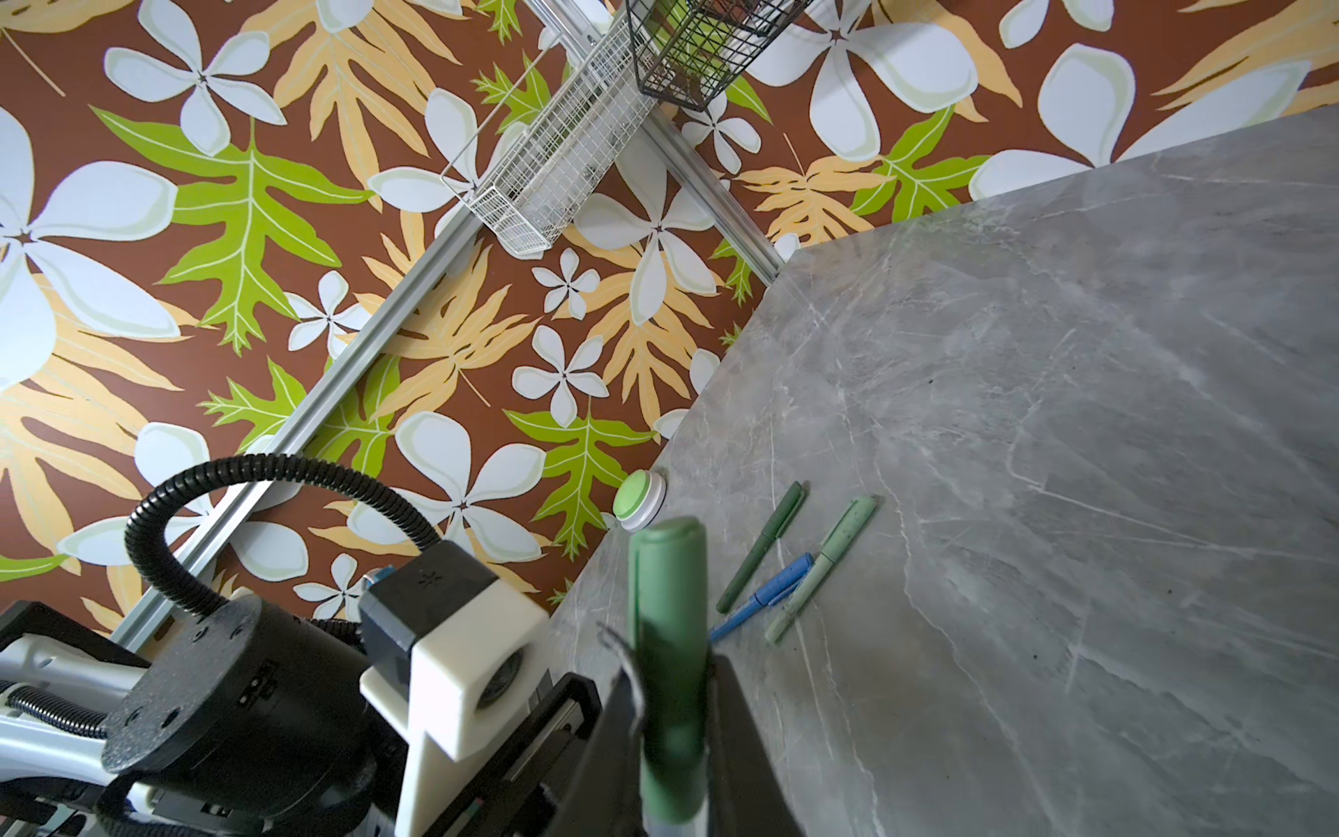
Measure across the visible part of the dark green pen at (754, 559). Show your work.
Physical size: about 13.6 cm
Opposite edges: (721, 613), (801, 485)
Apparent size = sqrt((801 - 721)^2 + (613 - 485)^2) = 151 px
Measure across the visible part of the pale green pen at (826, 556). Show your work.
Physical size: about 13.8 cm
Opposite edges: (768, 641), (869, 496)
Apparent size = sqrt((869 - 768)^2 + (641 - 496)^2) = 177 px
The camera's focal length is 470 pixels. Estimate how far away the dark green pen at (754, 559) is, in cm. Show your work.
Depth = focal length * physical size / apparent size = 470 * 13.6 / 151 = 42.3 cm
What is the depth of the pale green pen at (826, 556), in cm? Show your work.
Depth = focal length * physical size / apparent size = 470 * 13.8 / 177 = 36.6 cm
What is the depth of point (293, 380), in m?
0.59
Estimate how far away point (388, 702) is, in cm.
13.8
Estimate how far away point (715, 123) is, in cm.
67.1
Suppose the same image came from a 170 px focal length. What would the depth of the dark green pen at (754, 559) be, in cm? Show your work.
Depth = focal length * physical size / apparent size = 170 * 13.6 / 151 = 15.3 cm
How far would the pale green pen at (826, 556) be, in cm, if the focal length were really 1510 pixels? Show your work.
Depth = focal length * physical size / apparent size = 1510 * 13.8 / 177 = 117.7 cm
